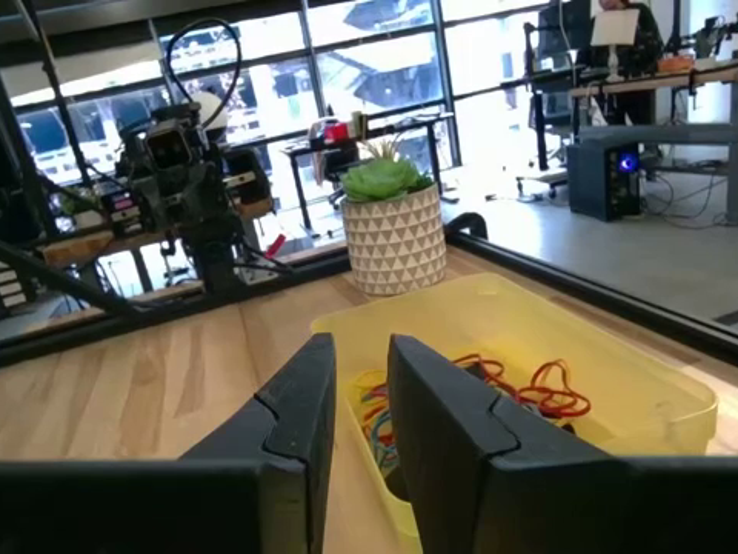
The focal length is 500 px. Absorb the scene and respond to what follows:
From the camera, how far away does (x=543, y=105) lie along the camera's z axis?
4471mm

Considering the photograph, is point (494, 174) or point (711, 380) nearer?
point (711, 380)

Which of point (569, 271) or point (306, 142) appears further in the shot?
point (306, 142)

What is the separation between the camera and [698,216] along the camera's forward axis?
3329 millimetres

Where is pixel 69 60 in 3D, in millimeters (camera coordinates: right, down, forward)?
(-2372, -1717, 3748)

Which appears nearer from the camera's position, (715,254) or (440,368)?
(440,368)

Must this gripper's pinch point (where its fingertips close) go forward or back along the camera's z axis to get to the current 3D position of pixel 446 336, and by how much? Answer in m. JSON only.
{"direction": "forward", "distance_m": 0.394}

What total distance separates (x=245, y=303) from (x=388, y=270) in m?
0.228

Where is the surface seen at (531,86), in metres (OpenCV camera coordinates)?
(1.337, -1.579, 4.288)

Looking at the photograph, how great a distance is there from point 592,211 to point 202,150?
11.768 feet

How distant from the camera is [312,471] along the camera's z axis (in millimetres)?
62

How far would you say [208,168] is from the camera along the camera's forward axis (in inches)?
21.61

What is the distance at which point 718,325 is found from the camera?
1.432 feet

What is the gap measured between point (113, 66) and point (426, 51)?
263.8 centimetres

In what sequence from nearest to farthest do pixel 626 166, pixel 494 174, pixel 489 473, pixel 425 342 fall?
pixel 489 473, pixel 425 342, pixel 626 166, pixel 494 174

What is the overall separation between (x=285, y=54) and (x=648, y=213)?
3050mm

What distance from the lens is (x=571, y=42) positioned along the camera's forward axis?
3.785 m

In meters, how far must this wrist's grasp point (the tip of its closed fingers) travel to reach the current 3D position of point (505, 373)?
0.368

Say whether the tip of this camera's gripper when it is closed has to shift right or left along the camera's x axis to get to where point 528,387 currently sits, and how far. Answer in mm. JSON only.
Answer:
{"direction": "right", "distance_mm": 126}

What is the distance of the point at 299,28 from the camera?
4.181 meters

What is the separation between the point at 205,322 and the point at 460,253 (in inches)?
15.32

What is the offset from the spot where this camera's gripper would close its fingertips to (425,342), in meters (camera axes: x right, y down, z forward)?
(0.053, 0.046, 0.388)

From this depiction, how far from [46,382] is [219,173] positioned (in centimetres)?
34.3

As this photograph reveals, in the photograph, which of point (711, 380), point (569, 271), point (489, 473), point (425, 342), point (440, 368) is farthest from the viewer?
point (569, 271)

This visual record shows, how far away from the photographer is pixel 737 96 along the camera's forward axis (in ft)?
9.724

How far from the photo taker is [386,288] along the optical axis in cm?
66.0

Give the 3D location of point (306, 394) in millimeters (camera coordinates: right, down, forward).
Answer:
(-10, 18, 76)
